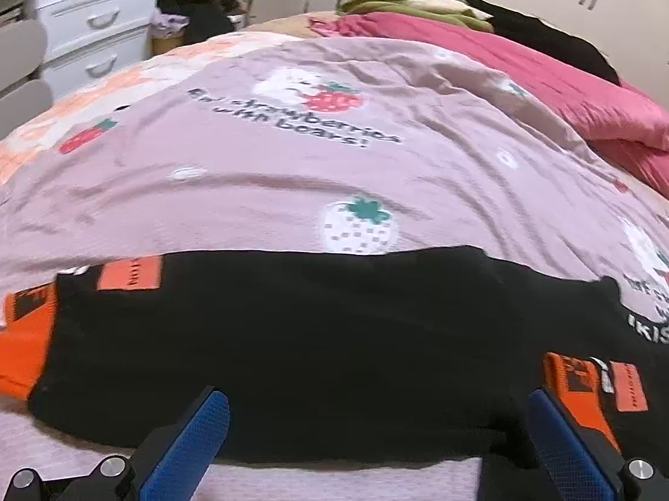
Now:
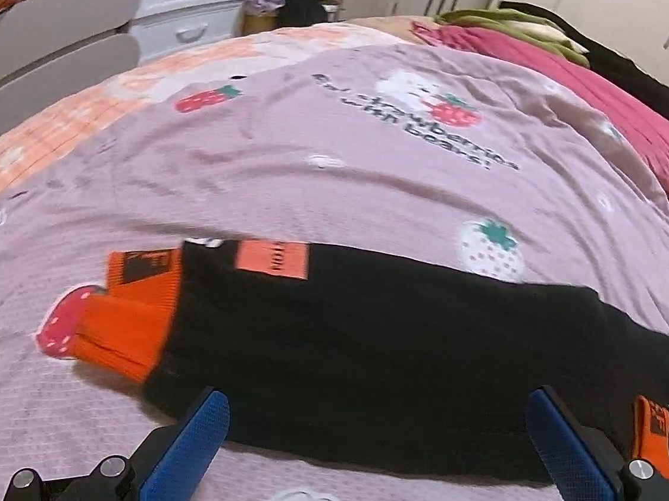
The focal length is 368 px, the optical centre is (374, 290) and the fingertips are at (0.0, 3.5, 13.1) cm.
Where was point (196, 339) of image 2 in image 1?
[68, 358]
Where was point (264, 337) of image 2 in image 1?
[119, 347]
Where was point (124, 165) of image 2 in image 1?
[17, 214]
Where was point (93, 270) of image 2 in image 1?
out of view
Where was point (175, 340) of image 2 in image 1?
[51, 362]
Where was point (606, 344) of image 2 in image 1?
[501, 303]
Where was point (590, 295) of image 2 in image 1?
[473, 253]
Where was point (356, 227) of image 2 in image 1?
[212, 230]
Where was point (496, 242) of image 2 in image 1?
[365, 218]
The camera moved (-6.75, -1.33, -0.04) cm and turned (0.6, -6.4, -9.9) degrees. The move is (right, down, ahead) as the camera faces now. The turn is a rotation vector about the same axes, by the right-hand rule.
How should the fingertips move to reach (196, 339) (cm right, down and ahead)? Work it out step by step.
In image 1: (68, 358)
Lens distortion: too large to triangulate
Depth by eye ≈ 16.2 cm
Right of the camera ≈ -8.7 cm
Down from the camera ≈ 2.4 cm
From the fingertips = (right, down, depth) − fingertips = (-8.7, 2.4, 16.2) − (0.0, 3.5, 13.1) = (-8.7, -1.1, 3.1) cm
If I closed now, would that point be between the fingertips? no
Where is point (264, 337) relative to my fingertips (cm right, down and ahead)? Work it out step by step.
In image 1: (119, 347)
Lens distortion: too large to triangulate
Depth by eye ≈ 17.6 cm
Right of the camera ≈ -5.5 cm
Down from the camera ≈ 2.3 cm
From the fingertips = (right, down, depth) − fingertips = (-5.5, 2.3, 17.6) − (0.0, 3.5, 13.1) = (-5.5, -1.2, 4.5) cm
If I closed now, would that point be between the fingertips? no
